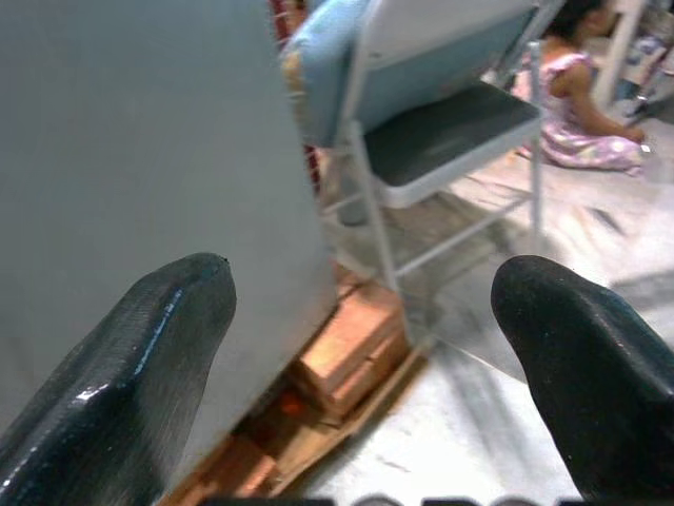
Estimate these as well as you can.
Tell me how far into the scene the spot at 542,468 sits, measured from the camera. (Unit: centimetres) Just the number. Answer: 72.5
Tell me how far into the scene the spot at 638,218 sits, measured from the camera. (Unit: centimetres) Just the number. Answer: 107.4
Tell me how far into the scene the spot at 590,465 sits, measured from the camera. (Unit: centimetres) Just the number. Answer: 7.0
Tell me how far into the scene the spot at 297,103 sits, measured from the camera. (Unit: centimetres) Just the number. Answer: 59.4
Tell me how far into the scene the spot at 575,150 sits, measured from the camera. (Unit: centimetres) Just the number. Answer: 120.6
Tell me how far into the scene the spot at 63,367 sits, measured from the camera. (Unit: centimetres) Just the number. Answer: 6.2
